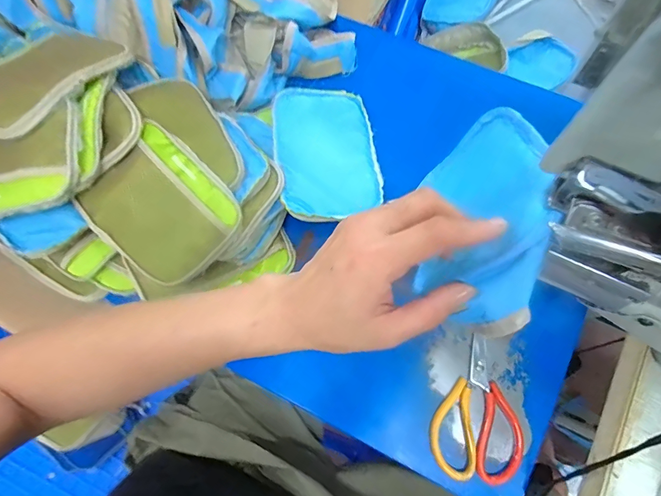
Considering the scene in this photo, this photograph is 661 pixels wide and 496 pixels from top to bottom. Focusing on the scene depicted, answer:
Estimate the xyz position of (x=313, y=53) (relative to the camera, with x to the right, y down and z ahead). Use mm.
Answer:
(-23, -287, 566)

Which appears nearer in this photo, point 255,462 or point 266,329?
point 266,329

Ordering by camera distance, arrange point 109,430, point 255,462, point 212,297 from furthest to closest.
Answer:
point 109,430
point 255,462
point 212,297

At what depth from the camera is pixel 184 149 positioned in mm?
465

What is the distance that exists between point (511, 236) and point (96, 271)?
0.478m

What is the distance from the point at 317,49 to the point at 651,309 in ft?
1.726

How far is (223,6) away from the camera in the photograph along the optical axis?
56.1 centimetres

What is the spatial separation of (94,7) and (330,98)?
0.345 metres

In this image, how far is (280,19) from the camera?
563 mm

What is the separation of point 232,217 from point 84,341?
21.1 cm

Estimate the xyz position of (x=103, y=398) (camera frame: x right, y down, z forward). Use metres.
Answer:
(-0.165, 0.110, 0.296)

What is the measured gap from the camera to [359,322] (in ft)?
0.769

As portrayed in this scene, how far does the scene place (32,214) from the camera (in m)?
0.451

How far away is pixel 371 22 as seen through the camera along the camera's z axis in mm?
681

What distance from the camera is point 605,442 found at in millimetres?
352

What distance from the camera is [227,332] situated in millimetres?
262

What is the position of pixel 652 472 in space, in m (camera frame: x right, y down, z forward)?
(0.300, 0.209, 0.326)

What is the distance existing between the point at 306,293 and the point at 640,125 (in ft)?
0.637

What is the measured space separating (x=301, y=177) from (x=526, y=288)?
0.343 metres

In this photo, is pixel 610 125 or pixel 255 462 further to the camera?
pixel 255 462

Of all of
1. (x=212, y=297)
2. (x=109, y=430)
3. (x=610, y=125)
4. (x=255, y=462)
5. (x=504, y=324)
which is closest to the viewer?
(x=610, y=125)

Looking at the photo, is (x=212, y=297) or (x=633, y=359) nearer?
(x=212, y=297)

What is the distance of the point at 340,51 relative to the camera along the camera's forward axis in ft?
1.870
